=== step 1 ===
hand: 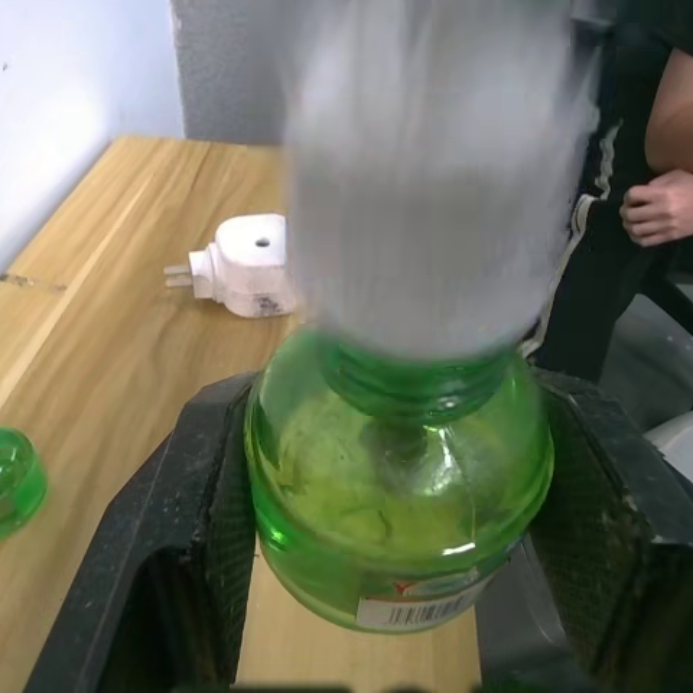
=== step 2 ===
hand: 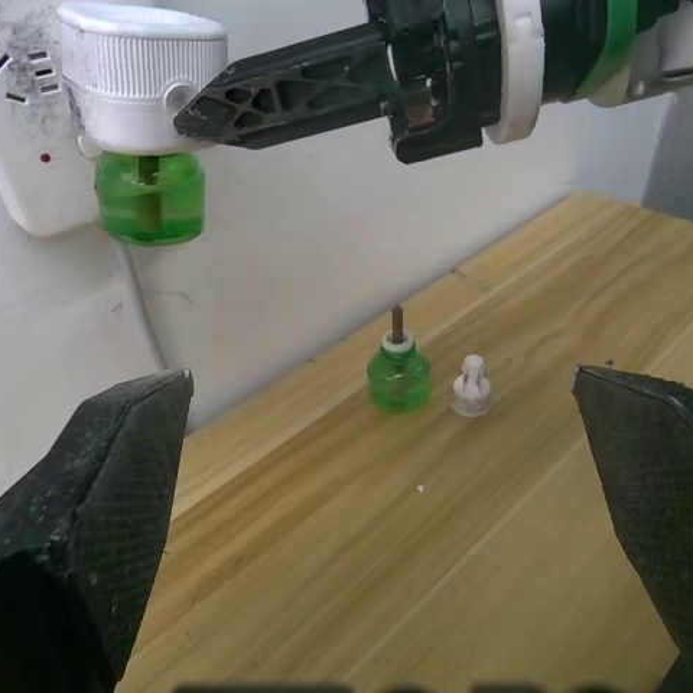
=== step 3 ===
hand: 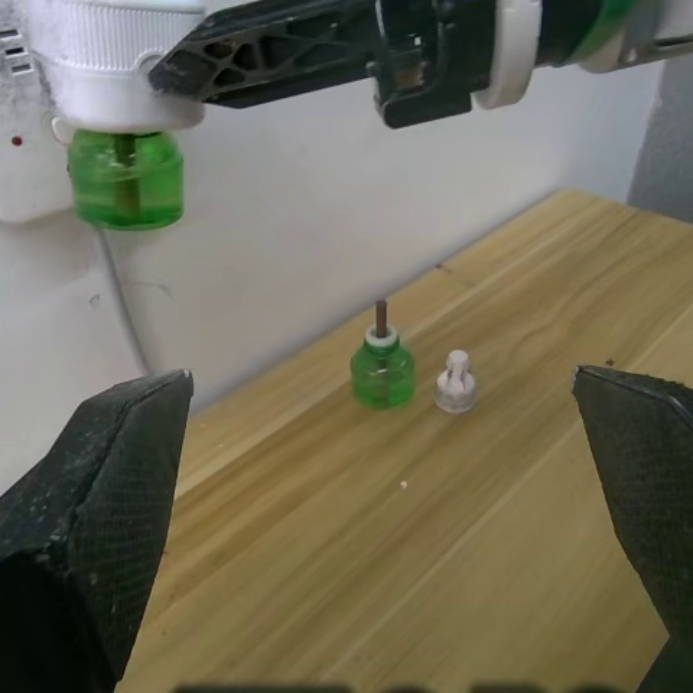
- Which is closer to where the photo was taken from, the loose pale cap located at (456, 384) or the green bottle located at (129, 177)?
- the green bottle
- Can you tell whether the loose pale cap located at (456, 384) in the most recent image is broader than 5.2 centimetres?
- nope
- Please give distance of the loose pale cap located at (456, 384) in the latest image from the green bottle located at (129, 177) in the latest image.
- 24.2 centimetres
